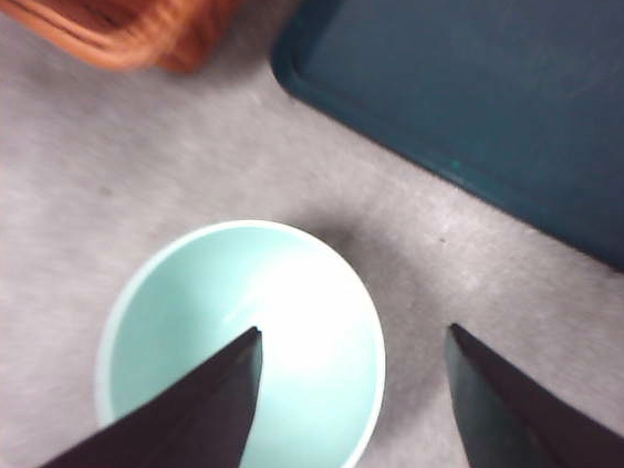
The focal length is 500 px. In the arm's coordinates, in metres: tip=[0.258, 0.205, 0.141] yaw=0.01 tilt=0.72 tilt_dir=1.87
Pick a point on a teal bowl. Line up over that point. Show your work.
Teal bowl: at (229, 278)
Going straight down, the gripper lands at: (416, 362)
Gap right in the image ≈ -0.089 m
Gap up in the image ≈ 0.039 m
Image right, in the arm's axes = (cos(yaw), sin(yaw)) = (cos(0.01), sin(0.01)) = (1.000, 0.010)
Image up, in the arm's axes = (-sin(yaw), cos(yaw)) = (-0.010, 1.000)
Move = gap right * image right + gap up * image up = -0.089 * (1.000, 0.010) + 0.039 * (-0.010, 1.000) = (-0.089, 0.038) m
New position = tip + move = (0.258, 0.205) + (-0.089, 0.038) = (0.169, 0.243) m
Length of the move = sqrt((-0.089)^2 + 0.038^2) = 0.097 m
Lined up already (within 0.02 m)? 0.097 >= 0.02, so no
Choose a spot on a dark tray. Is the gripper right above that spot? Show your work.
Dark tray: at (532, 79)
Going straight down, the gripper lands at: (416, 362)
Gap right in the image ≈ 0.065 m
Gap up in the image ≈ 0.142 m
Image right, in the arm's axes = (cos(yaw), sin(yaw)) = (cos(0.01), sin(0.01)) = (1.000, 0.010)
Image up, in the arm's axes = (-sin(yaw), cos(yaw)) = (-0.010, 1.000)
Move = gap right * image right + gap up * image up = 0.065 * (1.000, 0.010) + 0.142 * (-0.010, 1.000) = (0.064, 0.143) m
New position = tip + move = (0.258, 0.205) + (0.064, 0.143) = (0.322, 0.348) m
Length of the move = sqrt(0.064^2 + 0.143^2) = 0.157 m
Lined up (within 0.02 m)? 0.157 >= 0.02, so no
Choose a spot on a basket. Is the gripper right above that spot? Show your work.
Basket: at (180, 12)
Going straight down, the gripper lands at: (416, 362)
Gap right in the image ≈ -0.101 m
Gap up in the image ≈ 0.161 m
Image right, in the arm's axes = (cos(yaw), sin(yaw)) = (cos(0.01), sin(0.01)) = (1.000, 0.010)
Image up, in the arm's axes = (-sin(yaw), cos(yaw)) = (-0.010, 1.000)
Move = gap right * image right + gap up * image up = -0.101 * (1.000, 0.010) + 0.161 * (-0.010, 1.000) = (-0.103, 0.160) m
New position = tip + move = (0.258, 0.205) + (-0.103, 0.160) = (0.155, 0.365) m
Length of the move = sqrt((-0.103)^2 + 0.160^2) = 0.190 m
Lined up (within 0.02 m)? 0.190 >= 0.02, so no
